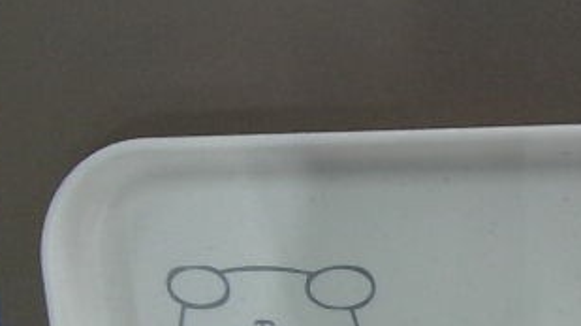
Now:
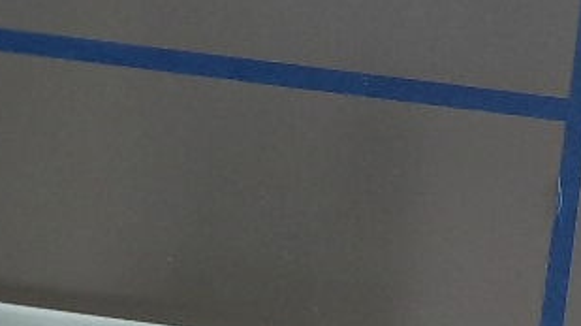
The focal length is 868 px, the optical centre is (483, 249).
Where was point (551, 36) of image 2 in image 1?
out of view
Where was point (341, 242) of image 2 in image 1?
out of view
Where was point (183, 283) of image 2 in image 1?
out of view
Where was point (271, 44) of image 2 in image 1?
out of view
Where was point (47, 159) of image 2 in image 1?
out of view
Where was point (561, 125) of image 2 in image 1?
out of view
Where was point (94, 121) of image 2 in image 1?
out of view
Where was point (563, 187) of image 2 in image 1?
out of view
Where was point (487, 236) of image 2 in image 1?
out of view
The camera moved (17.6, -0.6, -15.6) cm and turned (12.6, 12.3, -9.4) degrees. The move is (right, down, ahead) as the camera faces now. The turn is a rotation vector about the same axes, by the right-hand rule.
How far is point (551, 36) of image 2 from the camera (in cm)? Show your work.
Match in image 1: out of view, so can't triangulate
Depth by eye ≈ 37.9 cm
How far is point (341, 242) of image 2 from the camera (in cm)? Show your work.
Match in image 1: out of view, so can't triangulate
Depth by eye ≈ 37.5 cm
